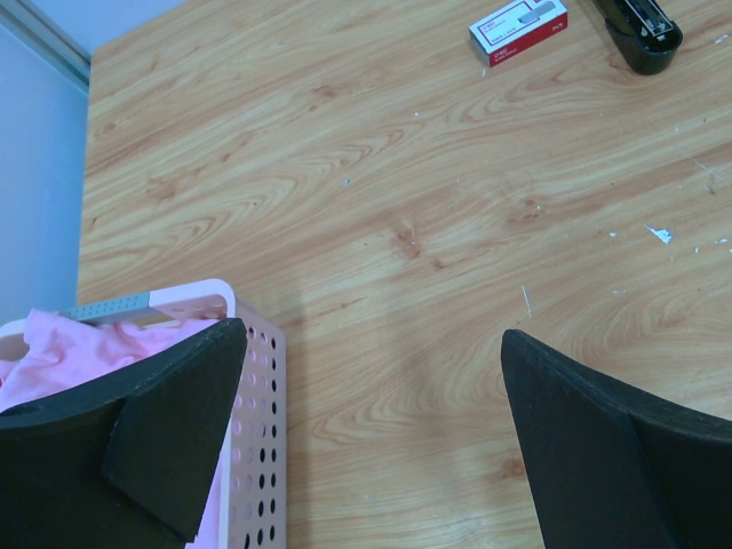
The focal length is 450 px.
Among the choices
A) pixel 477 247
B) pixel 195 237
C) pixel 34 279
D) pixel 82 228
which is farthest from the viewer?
pixel 82 228

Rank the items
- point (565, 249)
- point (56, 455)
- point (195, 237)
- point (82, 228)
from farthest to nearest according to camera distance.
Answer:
point (82, 228) → point (195, 237) → point (565, 249) → point (56, 455)

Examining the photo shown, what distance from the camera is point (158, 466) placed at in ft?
0.31

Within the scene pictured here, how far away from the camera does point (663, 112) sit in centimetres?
31.0

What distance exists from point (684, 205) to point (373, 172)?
0.22 m

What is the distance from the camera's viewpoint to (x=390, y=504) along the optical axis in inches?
10.97

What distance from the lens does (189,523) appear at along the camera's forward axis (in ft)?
0.36

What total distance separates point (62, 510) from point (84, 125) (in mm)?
634

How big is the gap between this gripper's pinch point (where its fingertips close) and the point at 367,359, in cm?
17.1

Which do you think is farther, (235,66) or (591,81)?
(235,66)

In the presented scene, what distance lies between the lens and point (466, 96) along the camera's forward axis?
0.37m

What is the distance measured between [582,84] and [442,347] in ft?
0.75

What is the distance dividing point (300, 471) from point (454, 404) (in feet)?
0.38

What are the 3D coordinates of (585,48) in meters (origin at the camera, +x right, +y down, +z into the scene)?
(0.167, -0.181, 0.348)

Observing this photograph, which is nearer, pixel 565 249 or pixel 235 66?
pixel 565 249

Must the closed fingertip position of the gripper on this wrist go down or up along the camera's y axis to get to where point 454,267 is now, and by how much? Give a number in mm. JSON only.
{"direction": "up", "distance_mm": 27}

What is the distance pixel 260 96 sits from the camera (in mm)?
446

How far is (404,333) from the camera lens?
1.031 ft

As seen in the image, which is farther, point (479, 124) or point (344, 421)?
point (479, 124)

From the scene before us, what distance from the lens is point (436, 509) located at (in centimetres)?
27.0

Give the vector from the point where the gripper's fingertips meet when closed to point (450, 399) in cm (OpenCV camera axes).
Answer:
(5.1, 6.0, 14.0)

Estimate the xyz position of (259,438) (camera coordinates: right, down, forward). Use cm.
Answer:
(-7.0, 9.8, 27.3)

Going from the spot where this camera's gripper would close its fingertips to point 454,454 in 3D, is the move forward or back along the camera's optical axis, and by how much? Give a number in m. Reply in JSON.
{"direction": "forward", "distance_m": 0.128}

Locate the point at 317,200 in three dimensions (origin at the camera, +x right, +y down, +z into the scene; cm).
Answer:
(-4.7, -6.6, 37.8)

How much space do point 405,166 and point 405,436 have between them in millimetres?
207

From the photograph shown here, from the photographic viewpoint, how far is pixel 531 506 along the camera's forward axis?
0.26 meters
